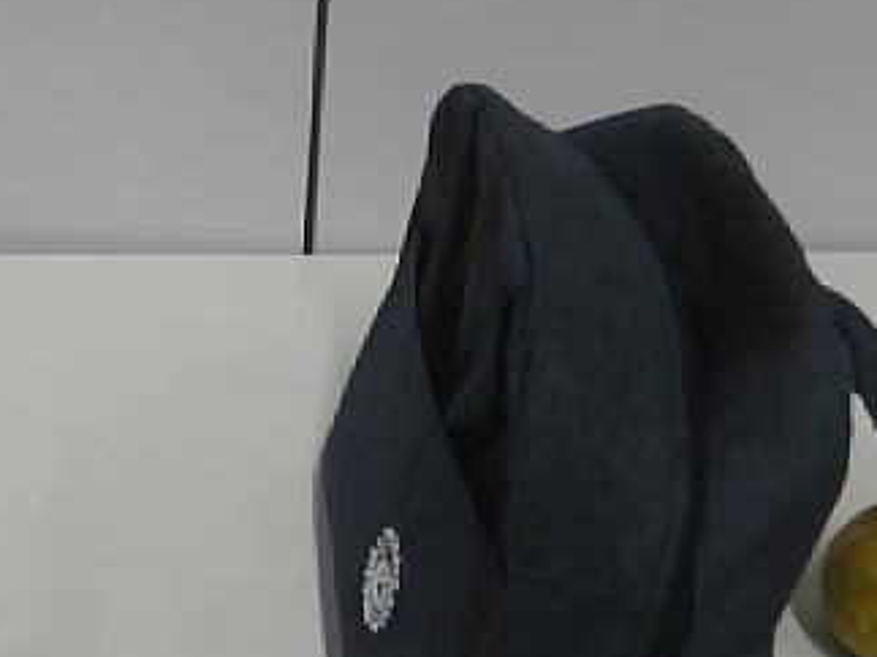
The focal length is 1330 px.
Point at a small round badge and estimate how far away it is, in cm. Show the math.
Pixel: (384, 566)
Opposite edges: (381, 533), (381, 631)
Span in pixels = 631 - 533 = 98 px
Real span ~ 2.8 cm
Depth = focal length * real span / span in pixels = 1330 * 2.8 / 98 = 38.0 cm
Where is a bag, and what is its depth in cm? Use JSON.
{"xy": [582, 462], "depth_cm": 30.7}
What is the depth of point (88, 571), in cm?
44.8
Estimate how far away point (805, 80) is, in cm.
59.9
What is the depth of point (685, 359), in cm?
31.3
